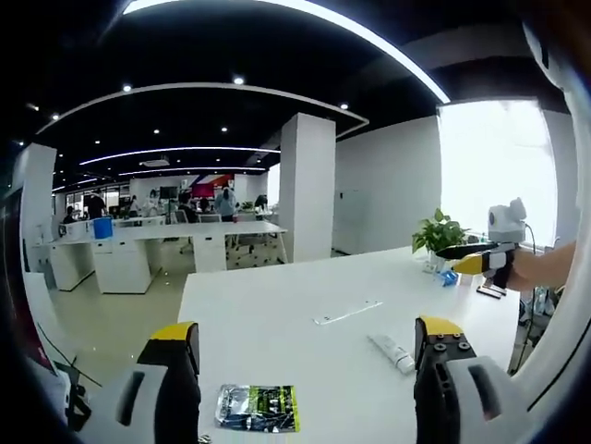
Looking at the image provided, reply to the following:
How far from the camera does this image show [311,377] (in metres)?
0.35

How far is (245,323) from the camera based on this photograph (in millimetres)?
557

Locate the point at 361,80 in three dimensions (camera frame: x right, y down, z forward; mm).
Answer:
(737, -1988, 1858)

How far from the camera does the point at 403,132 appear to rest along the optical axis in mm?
2472

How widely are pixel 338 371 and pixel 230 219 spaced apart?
11.279 ft

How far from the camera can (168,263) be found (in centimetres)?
296.3

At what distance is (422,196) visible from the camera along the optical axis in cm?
234.5

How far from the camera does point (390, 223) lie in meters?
2.89

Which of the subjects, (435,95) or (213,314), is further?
(435,95)

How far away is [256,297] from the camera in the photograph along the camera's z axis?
73.6 cm

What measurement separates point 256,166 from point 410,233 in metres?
4.59

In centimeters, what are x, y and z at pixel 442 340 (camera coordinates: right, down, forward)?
(7.2, 5.5, 7.1)

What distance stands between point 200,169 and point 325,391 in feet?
21.27

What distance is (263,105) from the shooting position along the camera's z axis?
2769 millimetres

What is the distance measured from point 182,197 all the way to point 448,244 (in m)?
4.74

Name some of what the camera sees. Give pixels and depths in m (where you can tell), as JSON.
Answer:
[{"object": "thin clear strip", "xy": [347, 313]}, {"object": "potted plant", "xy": [438, 234], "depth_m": 0.927}, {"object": "flat green-and-black sachet", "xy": [258, 408]}, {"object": "white tube", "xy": [392, 351], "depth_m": 0.415}, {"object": "white table", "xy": [277, 324], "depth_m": 0.567}]

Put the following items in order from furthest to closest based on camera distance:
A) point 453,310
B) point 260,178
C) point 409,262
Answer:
point 260,178
point 409,262
point 453,310

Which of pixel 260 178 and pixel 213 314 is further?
pixel 260 178
